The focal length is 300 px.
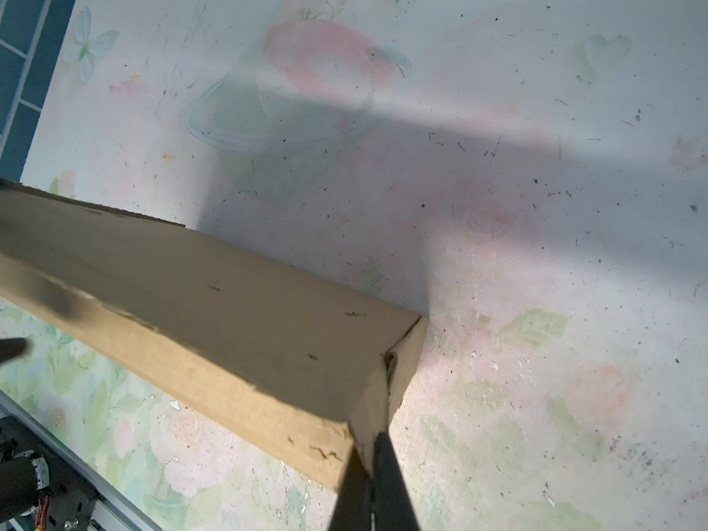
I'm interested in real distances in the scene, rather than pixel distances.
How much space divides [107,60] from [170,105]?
0.15 meters

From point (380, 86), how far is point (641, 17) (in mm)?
219

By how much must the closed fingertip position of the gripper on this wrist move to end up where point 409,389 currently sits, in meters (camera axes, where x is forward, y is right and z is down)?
(0.171, 0.047, 0.050)

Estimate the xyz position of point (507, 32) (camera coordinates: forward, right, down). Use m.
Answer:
(0.275, 0.141, -0.199)

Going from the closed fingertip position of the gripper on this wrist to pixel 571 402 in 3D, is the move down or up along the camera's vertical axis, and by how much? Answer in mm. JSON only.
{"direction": "down", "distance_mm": 46}

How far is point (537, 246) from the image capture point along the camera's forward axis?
24.4 cm

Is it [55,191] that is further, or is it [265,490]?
[55,191]

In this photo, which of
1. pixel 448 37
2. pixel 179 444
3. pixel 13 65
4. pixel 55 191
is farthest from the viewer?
pixel 13 65

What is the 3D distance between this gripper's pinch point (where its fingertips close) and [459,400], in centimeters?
18.7

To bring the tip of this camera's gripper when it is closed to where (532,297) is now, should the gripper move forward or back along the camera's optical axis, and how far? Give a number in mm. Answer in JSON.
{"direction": "forward", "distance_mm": 148}

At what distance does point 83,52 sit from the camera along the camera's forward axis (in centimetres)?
48.1

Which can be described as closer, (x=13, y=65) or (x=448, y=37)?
(x=448, y=37)

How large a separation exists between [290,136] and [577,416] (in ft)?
1.19

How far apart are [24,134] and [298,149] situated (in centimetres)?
52.5

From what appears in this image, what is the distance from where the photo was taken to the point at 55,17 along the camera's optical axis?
53.5 cm

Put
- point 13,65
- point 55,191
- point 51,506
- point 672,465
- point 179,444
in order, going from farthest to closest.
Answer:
point 13,65 → point 55,191 → point 51,506 → point 179,444 → point 672,465

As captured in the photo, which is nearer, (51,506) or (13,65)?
(51,506)

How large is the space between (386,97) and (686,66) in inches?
9.42

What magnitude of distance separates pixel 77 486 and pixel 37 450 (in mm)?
87

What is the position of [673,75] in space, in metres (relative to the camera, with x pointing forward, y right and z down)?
(0.228, 0.250, -0.140)

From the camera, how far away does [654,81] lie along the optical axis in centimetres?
23.1

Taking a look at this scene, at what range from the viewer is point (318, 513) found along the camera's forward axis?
277 millimetres

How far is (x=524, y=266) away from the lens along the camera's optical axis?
0.24 meters

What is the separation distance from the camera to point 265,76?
36.2cm

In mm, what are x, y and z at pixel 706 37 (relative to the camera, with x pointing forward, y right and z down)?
(224, 272, -165)

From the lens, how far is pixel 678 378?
202mm

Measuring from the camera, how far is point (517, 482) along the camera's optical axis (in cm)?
22.6
